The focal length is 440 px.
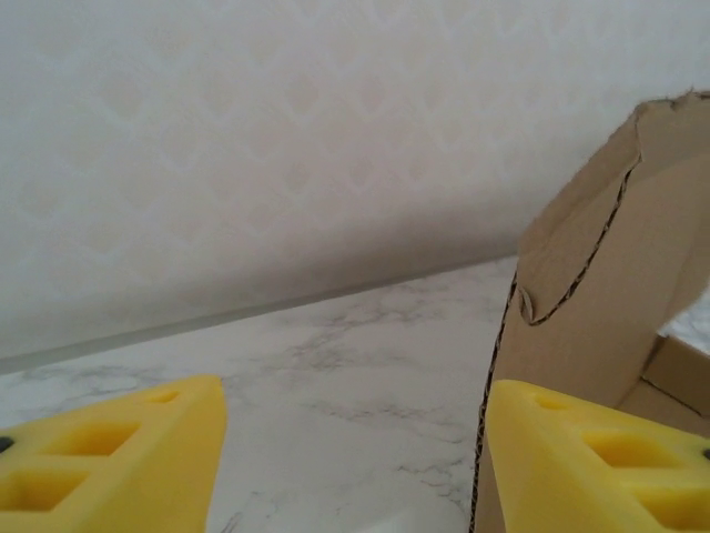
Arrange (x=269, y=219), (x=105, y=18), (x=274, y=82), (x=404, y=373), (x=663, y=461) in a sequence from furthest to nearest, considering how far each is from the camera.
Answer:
1. (x=269, y=219)
2. (x=404, y=373)
3. (x=274, y=82)
4. (x=105, y=18)
5. (x=663, y=461)

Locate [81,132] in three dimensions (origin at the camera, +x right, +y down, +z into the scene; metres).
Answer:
(-0.184, -0.089, 0.290)

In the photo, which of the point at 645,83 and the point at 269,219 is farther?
the point at 645,83

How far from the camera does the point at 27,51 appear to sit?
0.837 feet

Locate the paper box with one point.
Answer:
[589,300]

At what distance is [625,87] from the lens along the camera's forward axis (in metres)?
0.504

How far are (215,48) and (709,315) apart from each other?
0.567m

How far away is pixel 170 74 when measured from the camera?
0.294 meters

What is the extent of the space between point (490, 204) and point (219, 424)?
0.477m

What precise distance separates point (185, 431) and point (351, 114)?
0.335 metres

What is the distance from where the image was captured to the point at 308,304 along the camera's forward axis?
1.399 feet

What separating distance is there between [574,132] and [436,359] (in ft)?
1.078

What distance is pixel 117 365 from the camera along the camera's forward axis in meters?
0.340

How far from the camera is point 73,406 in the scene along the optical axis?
0.306m

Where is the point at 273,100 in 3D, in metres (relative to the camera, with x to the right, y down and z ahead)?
(-0.062, -0.126, 0.334)

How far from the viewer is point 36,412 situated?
0.299 meters

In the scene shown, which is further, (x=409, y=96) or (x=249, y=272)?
(x=249, y=272)

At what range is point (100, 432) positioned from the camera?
0.234ft
